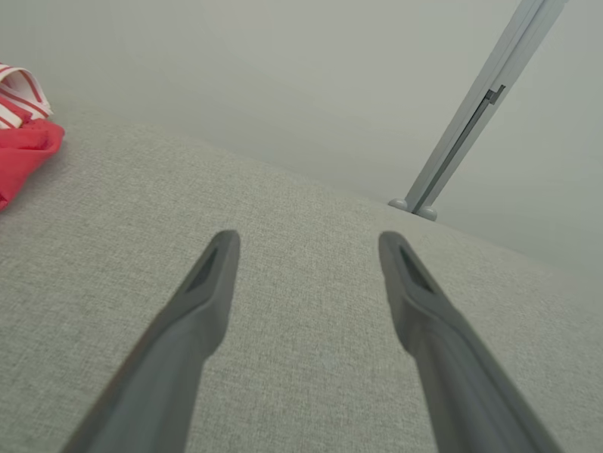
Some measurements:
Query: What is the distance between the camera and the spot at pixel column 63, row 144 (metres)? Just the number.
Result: 0.318
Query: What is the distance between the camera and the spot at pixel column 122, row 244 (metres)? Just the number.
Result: 0.249
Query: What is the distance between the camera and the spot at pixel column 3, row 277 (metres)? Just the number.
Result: 0.206
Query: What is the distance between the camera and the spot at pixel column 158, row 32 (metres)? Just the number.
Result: 0.623
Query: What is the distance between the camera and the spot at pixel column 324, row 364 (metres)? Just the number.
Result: 0.223
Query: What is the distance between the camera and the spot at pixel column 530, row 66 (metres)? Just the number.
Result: 0.585
